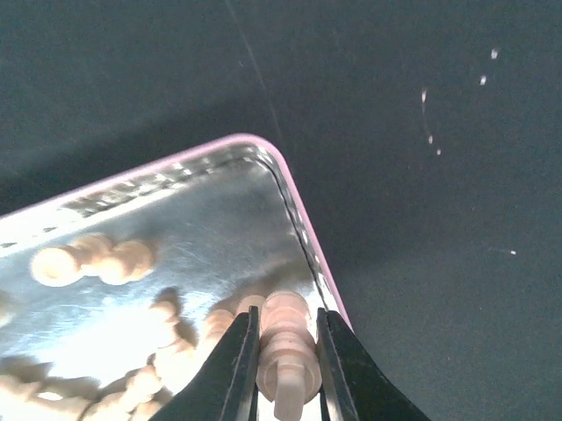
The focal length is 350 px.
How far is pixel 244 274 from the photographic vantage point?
150 mm

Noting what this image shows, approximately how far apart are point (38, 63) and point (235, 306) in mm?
135

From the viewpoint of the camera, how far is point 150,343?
0.14m

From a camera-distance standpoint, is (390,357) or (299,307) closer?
(299,307)

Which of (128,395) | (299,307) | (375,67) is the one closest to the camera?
(299,307)

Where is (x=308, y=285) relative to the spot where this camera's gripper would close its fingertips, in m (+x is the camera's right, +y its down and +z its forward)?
(0.011, -0.001, 0.057)

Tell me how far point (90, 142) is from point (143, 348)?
92mm

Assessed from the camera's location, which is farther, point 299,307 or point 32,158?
point 32,158

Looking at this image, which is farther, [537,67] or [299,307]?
[537,67]

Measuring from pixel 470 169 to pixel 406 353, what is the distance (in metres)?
0.09

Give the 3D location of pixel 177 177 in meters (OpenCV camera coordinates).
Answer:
(-0.043, -0.015, 0.147)

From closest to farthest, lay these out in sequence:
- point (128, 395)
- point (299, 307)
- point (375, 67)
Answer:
point (299, 307) < point (128, 395) < point (375, 67)

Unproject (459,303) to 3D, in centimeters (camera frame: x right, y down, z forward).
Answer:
(8.5, 4.3, 15.9)

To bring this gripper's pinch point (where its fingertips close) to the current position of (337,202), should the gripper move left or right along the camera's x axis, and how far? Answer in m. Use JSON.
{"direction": "right", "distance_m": 0.024}

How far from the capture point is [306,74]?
0.15 meters

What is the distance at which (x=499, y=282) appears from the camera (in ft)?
0.53

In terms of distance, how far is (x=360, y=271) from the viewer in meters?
0.16

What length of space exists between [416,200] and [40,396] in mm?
182

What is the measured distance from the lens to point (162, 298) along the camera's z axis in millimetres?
147

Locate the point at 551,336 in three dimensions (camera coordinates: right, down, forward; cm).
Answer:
(13.1, 6.0, 16.2)

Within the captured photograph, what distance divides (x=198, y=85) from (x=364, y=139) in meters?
0.08

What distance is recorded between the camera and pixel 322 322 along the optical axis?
8.1 cm

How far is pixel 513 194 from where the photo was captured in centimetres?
16.1

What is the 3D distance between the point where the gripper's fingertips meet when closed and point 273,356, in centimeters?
1.2

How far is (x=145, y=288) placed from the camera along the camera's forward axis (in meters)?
0.15

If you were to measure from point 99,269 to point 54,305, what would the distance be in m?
0.03

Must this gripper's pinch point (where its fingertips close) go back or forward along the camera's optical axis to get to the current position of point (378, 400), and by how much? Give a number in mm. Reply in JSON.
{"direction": "back", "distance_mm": 43}
